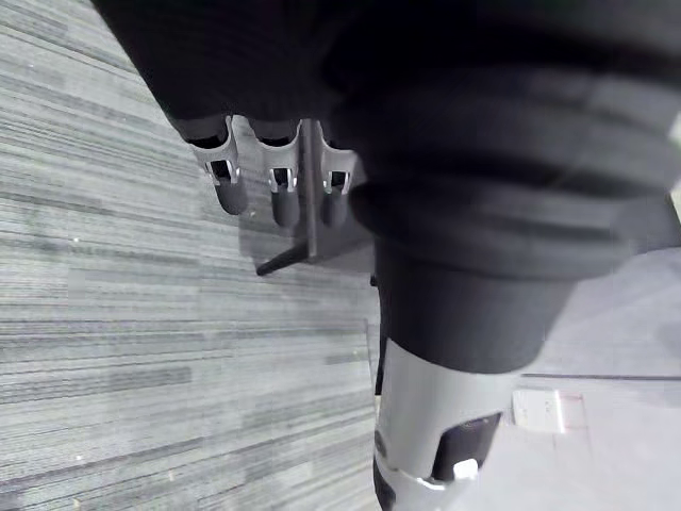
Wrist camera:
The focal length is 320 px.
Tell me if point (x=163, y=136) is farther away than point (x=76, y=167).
yes
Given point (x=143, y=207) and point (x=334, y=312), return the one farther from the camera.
It would be point (x=334, y=312).
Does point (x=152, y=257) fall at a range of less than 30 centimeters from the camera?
no
